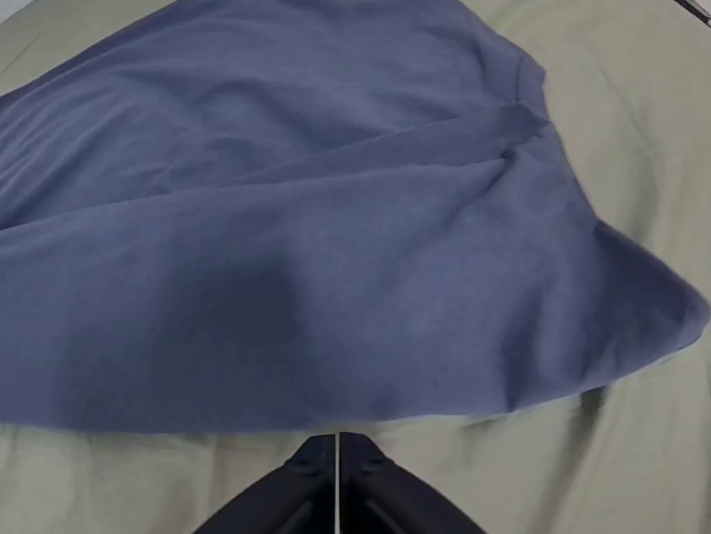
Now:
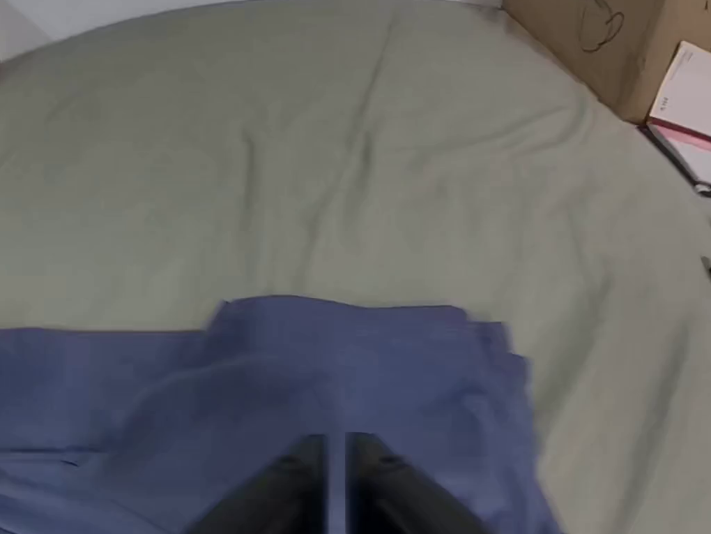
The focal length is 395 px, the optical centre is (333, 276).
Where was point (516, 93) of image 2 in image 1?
out of view
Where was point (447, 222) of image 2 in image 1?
[450, 56]
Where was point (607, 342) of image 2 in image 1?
[666, 164]
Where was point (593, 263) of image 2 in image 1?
[626, 86]
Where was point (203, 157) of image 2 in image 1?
[159, 57]
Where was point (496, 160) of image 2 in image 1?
out of view
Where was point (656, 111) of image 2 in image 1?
out of view
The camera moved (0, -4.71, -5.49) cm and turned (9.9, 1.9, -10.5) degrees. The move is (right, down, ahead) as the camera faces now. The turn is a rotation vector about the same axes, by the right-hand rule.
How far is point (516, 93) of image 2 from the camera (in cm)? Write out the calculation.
In image 1: out of view, so can't triangulate
Estimated depth ≈ 48.0 cm
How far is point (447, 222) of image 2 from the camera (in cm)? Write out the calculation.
In image 1: (450, 56)
Lens distortion: too large to triangulate
Estimated depth ≈ 32.0 cm
